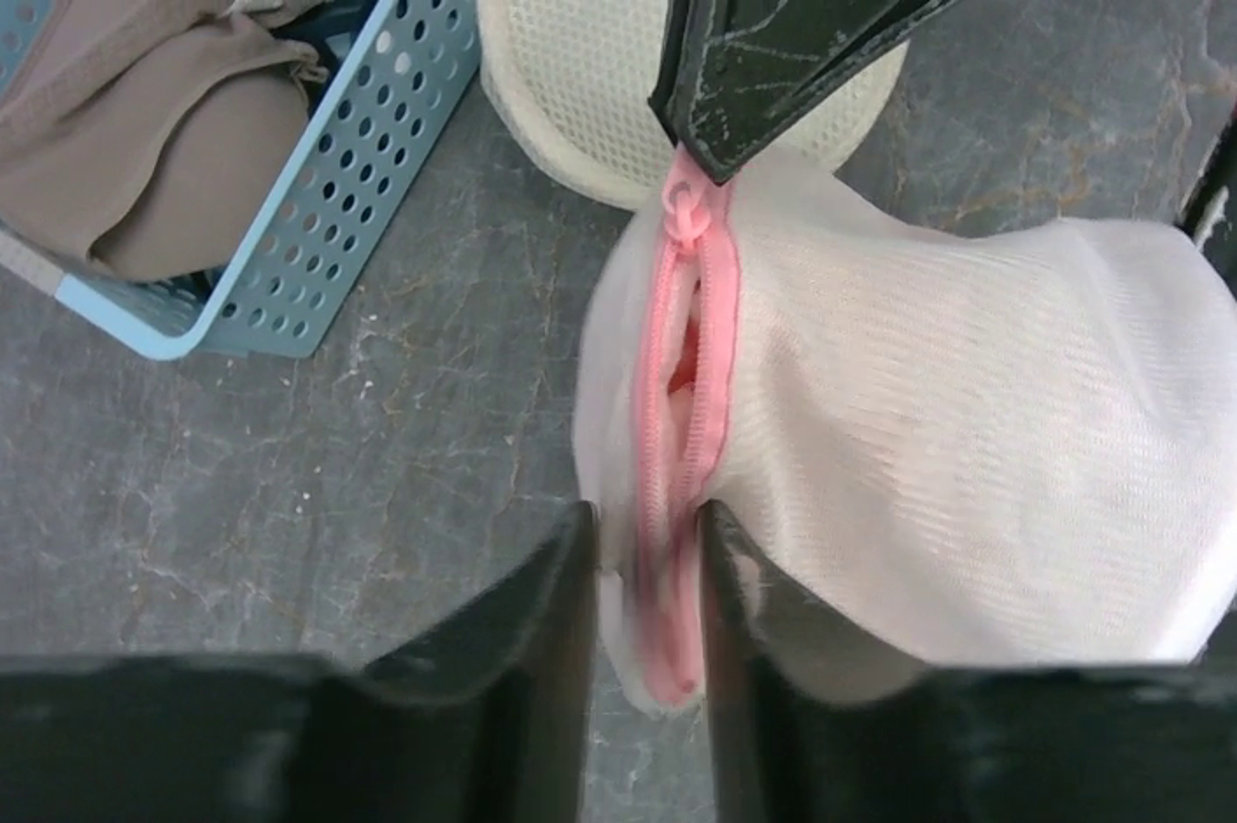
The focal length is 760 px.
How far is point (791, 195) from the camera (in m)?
0.15
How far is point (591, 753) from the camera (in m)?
0.33
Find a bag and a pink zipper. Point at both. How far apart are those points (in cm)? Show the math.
Bag: pixel (962, 412), depth ≈ 15.1 cm
Pink zipper: pixel (698, 279), depth ≈ 13.5 cm
Offset in the image plane ≈ 5.9 cm
Depth offset = 15.1 - 13.5 = 1.6 cm
Straight-line distance = √(offset in the image plane² + depth offset²) = √(5.9² + 1.6²) = 6.1 cm
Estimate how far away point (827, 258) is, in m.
0.14
